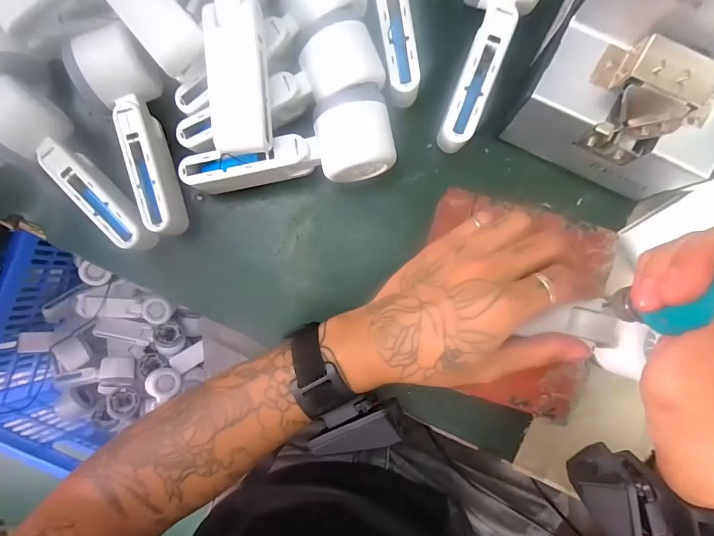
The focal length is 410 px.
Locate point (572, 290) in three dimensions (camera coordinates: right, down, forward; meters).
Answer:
(0.128, 0.014, 0.247)

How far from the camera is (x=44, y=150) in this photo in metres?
0.312

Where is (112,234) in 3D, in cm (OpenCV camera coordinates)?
(-19.1, -2.6, 31.6)

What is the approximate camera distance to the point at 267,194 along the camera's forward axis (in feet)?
1.165

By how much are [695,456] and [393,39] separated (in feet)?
1.047

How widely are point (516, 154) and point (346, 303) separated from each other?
7.33 inches

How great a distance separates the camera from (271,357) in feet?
0.929

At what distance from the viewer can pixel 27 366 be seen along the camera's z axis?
750 mm

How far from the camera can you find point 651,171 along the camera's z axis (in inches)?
11.65

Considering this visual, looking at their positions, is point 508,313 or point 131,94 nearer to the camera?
point 508,313

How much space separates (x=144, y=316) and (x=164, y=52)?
55.9cm

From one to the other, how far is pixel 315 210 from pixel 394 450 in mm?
314

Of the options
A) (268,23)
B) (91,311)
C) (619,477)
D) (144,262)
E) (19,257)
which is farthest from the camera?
(91,311)

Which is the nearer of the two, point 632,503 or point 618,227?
point 632,503

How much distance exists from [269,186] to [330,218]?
0.196 ft

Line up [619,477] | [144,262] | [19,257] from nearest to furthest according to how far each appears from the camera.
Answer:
[619,477]
[144,262]
[19,257]

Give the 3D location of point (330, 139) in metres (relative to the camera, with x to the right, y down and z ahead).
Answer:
(-0.020, -0.098, 0.319)

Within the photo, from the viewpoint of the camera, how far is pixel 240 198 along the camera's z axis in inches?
13.93

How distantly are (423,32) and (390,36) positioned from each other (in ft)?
0.130

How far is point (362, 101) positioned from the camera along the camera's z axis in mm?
318

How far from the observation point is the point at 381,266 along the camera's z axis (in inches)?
13.85

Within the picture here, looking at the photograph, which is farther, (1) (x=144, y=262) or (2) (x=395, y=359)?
(1) (x=144, y=262)

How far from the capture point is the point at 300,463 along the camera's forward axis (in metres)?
0.446
